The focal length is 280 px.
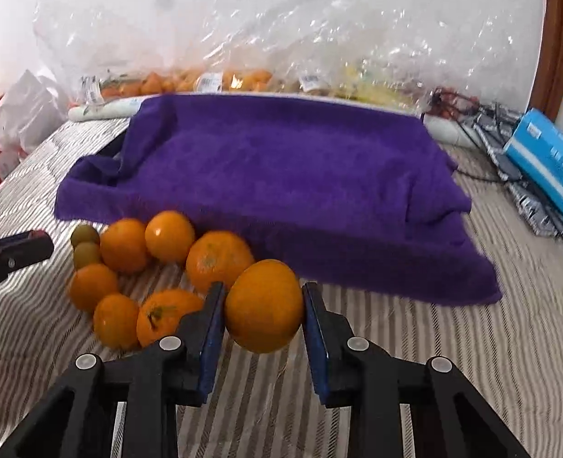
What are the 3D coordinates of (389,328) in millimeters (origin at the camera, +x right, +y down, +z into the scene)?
(68, 62, 159)

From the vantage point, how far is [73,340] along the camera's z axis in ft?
0.462

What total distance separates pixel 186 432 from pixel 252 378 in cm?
4.8

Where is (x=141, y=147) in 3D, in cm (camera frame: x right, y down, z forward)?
(-15.6, -9.1, 27.8)

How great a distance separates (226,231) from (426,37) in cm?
40.4

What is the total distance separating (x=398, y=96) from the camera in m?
0.294

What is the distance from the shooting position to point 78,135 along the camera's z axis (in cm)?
35.9

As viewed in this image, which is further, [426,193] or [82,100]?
[82,100]

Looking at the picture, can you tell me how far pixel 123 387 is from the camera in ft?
0.192

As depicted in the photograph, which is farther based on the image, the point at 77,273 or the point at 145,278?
the point at 145,278

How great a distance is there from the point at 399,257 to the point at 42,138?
70.4 centimetres

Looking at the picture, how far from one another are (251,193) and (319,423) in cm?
18.2

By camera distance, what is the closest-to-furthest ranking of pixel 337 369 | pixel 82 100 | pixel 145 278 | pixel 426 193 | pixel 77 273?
pixel 337 369 < pixel 77 273 < pixel 145 278 < pixel 426 193 < pixel 82 100

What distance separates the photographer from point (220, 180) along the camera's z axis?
0.251m

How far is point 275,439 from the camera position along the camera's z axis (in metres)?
0.114

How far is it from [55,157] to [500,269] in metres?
0.561

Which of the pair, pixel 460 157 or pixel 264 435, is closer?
pixel 264 435

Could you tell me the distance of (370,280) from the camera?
17.2 cm

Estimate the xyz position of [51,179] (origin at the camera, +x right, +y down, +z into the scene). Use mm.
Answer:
(-306, -64, 279)

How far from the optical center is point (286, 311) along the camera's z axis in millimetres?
98

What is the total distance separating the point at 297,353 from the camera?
150mm

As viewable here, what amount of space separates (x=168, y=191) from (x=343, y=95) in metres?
0.245

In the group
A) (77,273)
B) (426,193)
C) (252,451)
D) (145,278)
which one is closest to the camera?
(252,451)
